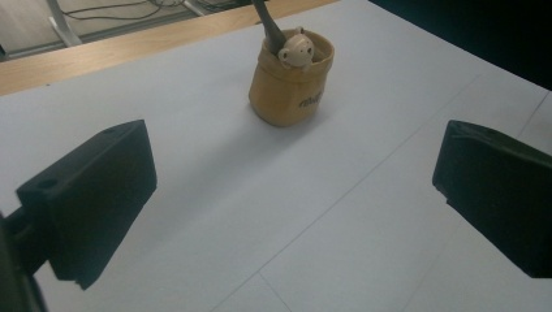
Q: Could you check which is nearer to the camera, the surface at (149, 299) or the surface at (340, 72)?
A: the surface at (149, 299)
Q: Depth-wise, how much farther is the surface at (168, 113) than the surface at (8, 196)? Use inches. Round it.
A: about 3 inches
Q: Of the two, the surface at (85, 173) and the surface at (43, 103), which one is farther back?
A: the surface at (43, 103)
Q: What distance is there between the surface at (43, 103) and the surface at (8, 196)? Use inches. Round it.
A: about 4 inches
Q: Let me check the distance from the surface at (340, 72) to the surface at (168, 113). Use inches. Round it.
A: about 10 inches
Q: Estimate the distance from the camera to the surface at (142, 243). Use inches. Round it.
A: about 8 inches
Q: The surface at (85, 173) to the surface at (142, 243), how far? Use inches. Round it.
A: about 7 inches
